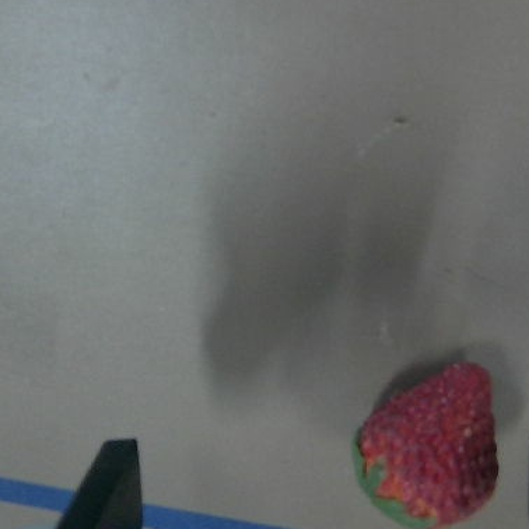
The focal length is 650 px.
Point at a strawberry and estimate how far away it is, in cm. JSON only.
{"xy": [431, 448], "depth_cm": 13.8}
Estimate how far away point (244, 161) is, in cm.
13.6
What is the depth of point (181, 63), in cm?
12.8
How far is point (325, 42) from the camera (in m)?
0.12
